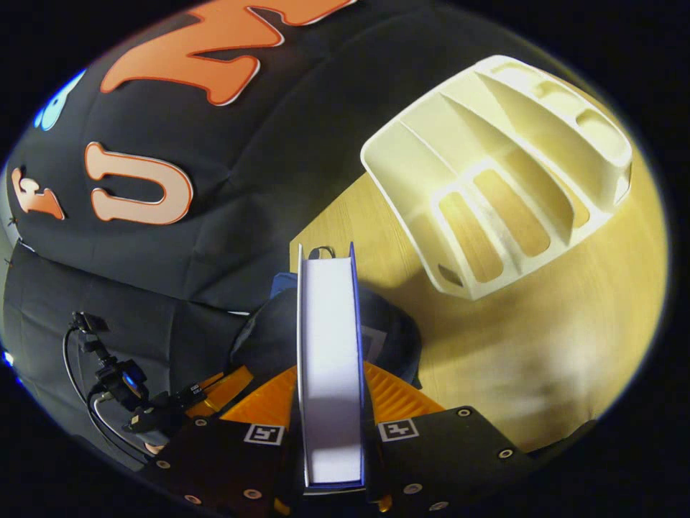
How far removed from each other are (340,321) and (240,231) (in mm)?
603

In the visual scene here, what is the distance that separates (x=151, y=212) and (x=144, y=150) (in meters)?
0.21

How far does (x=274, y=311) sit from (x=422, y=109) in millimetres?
356

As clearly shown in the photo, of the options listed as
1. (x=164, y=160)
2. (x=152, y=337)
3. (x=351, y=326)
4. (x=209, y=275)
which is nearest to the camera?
(x=351, y=326)

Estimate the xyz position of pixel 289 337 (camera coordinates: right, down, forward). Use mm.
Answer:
(-72, 117, 281)

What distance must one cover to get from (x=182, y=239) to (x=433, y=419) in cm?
71.4

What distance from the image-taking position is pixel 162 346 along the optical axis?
0.53m

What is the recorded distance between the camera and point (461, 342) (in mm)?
296

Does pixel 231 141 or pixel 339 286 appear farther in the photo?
pixel 231 141

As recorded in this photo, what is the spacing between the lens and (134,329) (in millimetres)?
457

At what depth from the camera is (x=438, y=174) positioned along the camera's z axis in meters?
0.34

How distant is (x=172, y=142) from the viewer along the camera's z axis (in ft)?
0.91

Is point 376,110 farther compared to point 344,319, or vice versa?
point 376,110

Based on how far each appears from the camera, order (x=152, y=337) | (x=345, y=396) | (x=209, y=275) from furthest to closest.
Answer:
1. (x=209, y=275)
2. (x=152, y=337)
3. (x=345, y=396)

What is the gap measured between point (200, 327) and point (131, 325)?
248 mm

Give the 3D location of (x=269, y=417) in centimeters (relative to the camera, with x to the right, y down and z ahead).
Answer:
(-3.0, 7.8, 7.3)

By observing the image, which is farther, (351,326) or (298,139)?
(298,139)

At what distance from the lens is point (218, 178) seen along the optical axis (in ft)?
1.35

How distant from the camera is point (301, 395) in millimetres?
93

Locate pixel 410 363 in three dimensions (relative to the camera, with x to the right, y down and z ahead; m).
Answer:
(0.110, 0.188, 0.323)

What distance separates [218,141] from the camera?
12.79 inches

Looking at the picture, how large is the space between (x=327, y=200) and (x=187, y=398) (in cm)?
60.5

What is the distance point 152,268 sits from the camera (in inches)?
22.53
